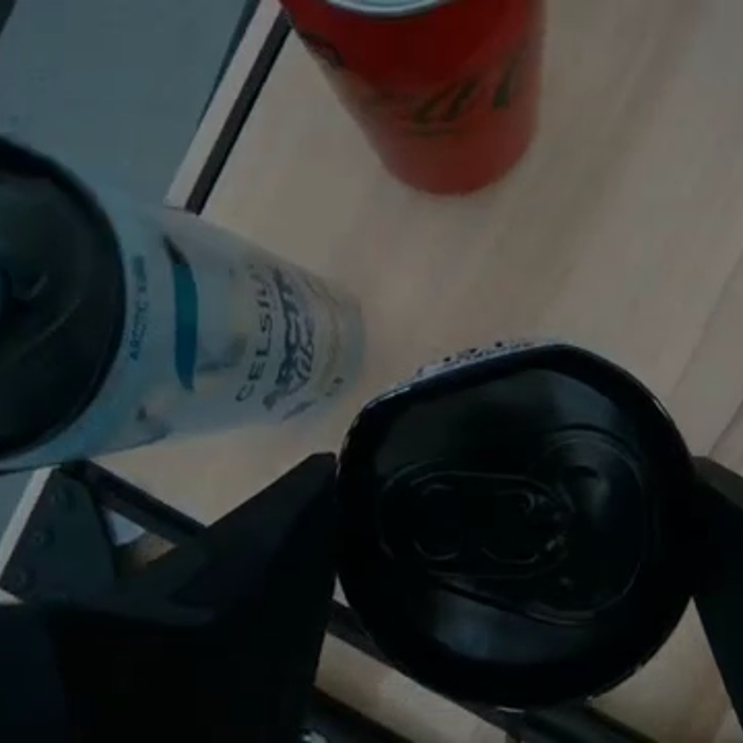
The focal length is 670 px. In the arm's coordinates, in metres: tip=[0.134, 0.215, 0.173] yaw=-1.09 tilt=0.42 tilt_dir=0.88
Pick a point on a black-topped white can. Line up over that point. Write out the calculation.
Black-topped white can: pixel (510, 514)
Spot straight below the gripper: (526, 493)
Gap right in the picture ≈ -0.002 m
Gap up in the picture ≈ -0.001 m
Picture right, in the arm's axes = (cos(yaw), sin(yaw)) = (cos(-1.09), sin(-1.09)) = (0.462, -0.887)
Picture up, in the arm's axes = (-sin(yaw), cos(yaw)) = (0.887, 0.462)
Move = gap right × picture right + gap up × picture up = -0.002 × (0.462, -0.887) + (-0.001) × (0.887, 0.462) = (-0.002, 0.001) m
Target = tip + move = (0.134, 0.215) + (-0.002, 0.001) = (0.132, 0.216) m
Length of the move = √((-0.002)² + 0.001²) = 0.002 m
Lined up already (within 0.02 m)? 0.002 < 0.02, so yes
